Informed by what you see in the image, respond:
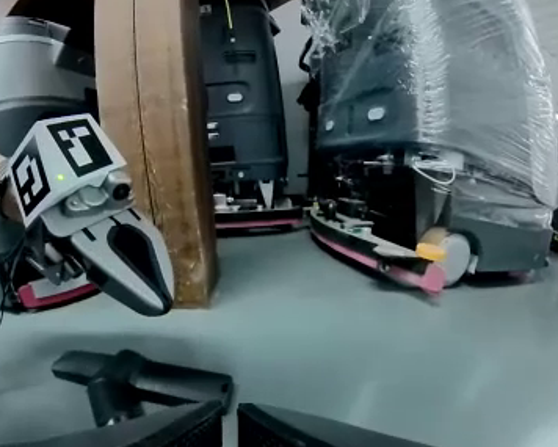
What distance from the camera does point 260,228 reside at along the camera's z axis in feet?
3.13

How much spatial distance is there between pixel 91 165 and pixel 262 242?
0.73 meters

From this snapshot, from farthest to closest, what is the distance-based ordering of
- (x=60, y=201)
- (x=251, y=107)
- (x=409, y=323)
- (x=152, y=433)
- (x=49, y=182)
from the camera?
(x=251, y=107)
(x=409, y=323)
(x=60, y=201)
(x=49, y=182)
(x=152, y=433)

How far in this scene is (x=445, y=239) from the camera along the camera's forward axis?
1.705 ft

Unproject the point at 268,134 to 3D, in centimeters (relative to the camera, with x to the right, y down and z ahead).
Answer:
(-3.3, -35.1, 94.9)

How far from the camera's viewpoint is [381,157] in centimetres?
62.1

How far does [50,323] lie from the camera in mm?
304

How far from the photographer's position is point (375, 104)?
0.61 meters

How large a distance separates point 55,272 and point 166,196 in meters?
0.21

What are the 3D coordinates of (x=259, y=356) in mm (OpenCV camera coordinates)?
(-22, 180, 289)

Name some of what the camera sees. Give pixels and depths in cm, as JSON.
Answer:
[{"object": "floor nozzle", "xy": [141, 378], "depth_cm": 18.9}]

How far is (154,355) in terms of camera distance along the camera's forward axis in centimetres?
26.8

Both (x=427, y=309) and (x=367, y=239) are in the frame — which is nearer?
(x=427, y=309)

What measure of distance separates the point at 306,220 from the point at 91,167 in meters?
0.94

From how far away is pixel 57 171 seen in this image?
5.25 inches

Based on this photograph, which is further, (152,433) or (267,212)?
(267,212)

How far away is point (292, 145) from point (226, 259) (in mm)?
1176

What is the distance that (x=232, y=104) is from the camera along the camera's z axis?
2.939ft
